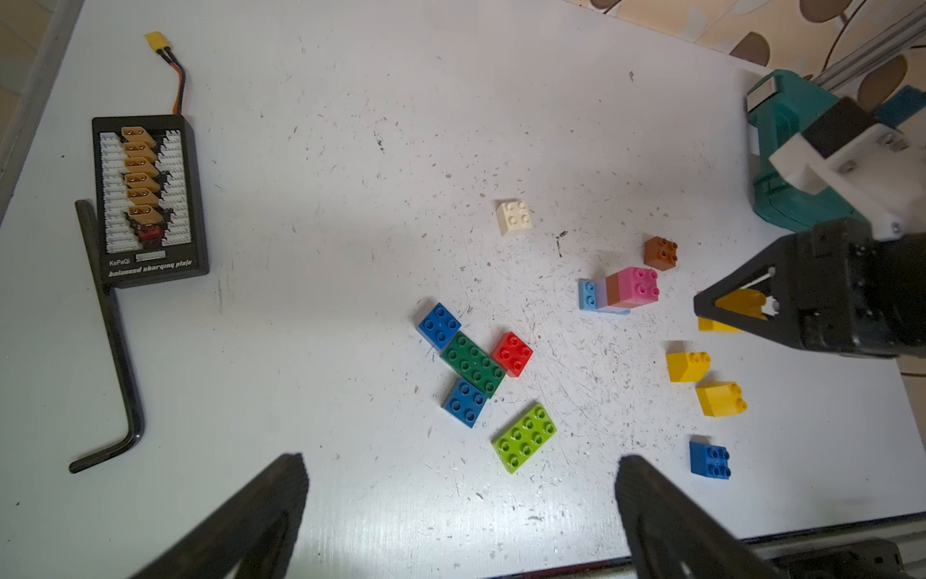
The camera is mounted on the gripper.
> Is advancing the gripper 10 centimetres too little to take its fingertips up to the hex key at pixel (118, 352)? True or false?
True
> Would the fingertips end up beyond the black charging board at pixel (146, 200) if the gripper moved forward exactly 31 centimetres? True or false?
True
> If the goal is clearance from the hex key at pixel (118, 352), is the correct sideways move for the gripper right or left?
Right
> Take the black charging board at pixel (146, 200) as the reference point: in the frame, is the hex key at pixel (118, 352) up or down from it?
Down
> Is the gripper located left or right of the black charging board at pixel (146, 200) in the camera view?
Right
